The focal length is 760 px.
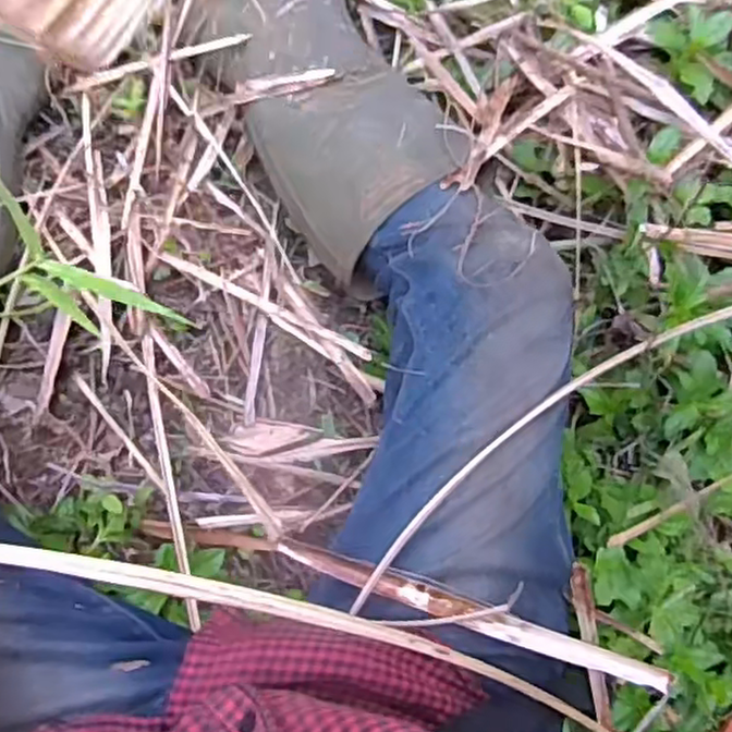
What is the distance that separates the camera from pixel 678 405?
603 mm

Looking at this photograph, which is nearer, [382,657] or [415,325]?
[382,657]

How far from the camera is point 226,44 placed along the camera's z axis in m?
0.709

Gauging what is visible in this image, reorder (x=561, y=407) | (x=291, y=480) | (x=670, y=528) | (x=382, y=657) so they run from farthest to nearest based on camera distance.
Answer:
1. (x=291, y=480)
2. (x=670, y=528)
3. (x=561, y=407)
4. (x=382, y=657)

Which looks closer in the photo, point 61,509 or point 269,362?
point 61,509

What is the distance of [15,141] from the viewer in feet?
2.359

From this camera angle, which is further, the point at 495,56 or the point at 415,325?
the point at 495,56

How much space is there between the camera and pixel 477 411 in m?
0.505

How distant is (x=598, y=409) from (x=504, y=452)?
153mm

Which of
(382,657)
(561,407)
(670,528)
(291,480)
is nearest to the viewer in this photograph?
(382,657)

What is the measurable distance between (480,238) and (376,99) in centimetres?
18.8

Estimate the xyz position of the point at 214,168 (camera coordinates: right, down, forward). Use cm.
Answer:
(-13.9, -17.8, 72.9)

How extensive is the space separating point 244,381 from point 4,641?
28.9 centimetres

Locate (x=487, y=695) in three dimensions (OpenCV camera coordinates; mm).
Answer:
(81, 220, 483)

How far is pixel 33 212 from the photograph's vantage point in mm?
706

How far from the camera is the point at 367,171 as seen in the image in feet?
2.005

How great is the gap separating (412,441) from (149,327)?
0.877ft

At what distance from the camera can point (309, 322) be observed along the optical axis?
65.4cm

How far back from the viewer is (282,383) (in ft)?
2.248

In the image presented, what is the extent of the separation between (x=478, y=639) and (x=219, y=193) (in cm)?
45.7

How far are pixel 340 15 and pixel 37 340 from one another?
0.386 metres

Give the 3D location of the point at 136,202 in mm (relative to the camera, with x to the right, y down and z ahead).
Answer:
(-205, -143, 707)

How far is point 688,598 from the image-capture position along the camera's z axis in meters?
0.560
